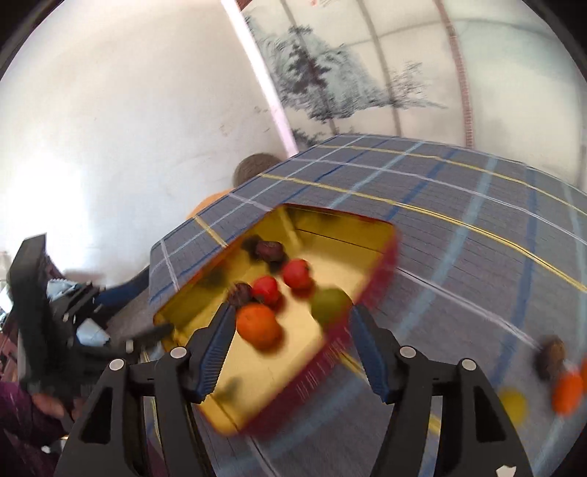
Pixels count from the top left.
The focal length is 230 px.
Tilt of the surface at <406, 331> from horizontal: 0 degrees
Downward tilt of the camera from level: 34 degrees
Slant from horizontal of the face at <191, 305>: 89 degrees
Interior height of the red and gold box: 5 cm
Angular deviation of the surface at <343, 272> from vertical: 86 degrees
